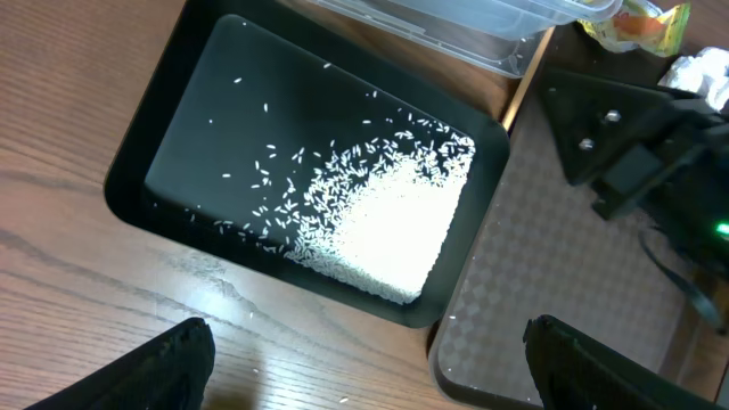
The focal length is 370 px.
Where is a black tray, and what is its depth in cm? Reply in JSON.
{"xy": [148, 191], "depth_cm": 29.1}
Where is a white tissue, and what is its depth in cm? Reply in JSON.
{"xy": [697, 74], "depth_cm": 37.9}
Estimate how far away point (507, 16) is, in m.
0.30
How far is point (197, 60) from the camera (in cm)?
29.2
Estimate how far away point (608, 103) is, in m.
0.21
